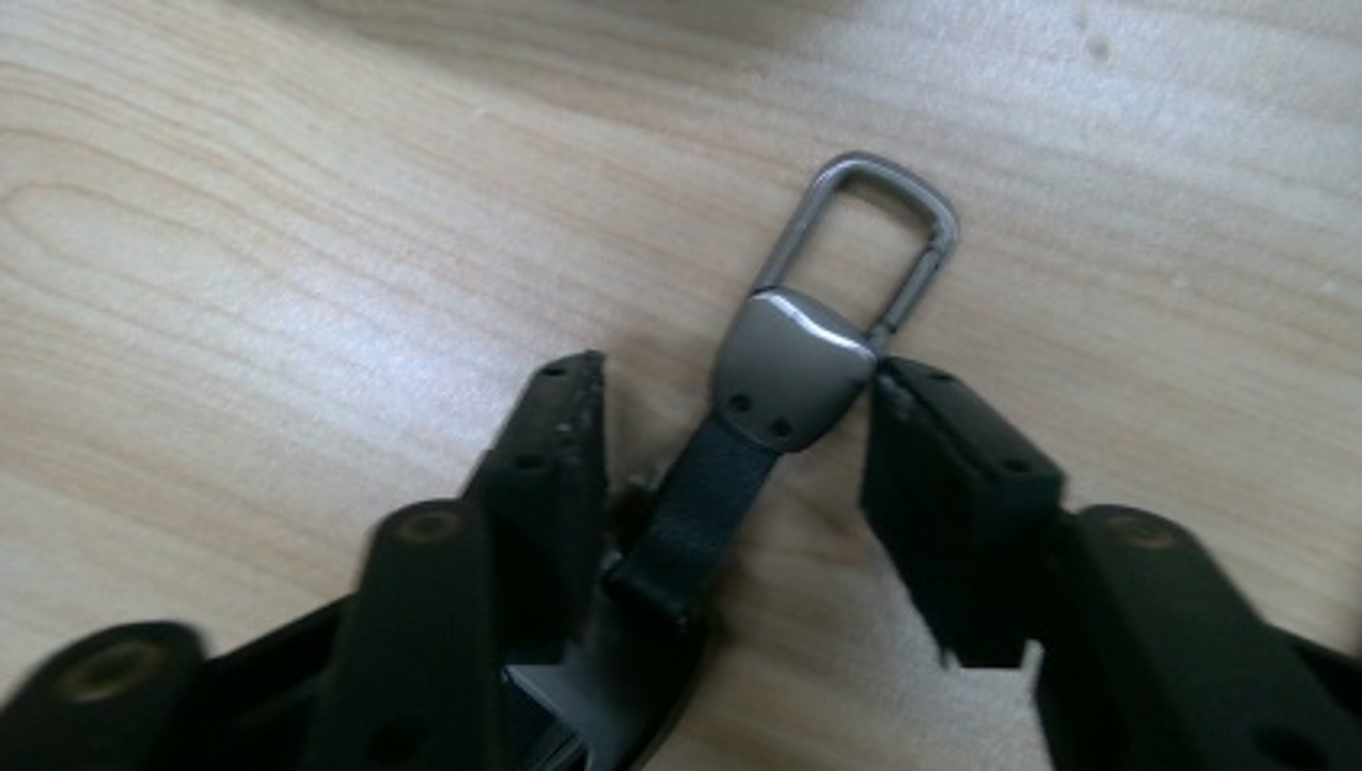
teleop here, will the metal key-clip fit between the pads at 1 centimeter open? Reply YES or NO. Answer: NO
Could you estimate how far the metal key-clip is from the camera? Answer: 8.7 centimeters
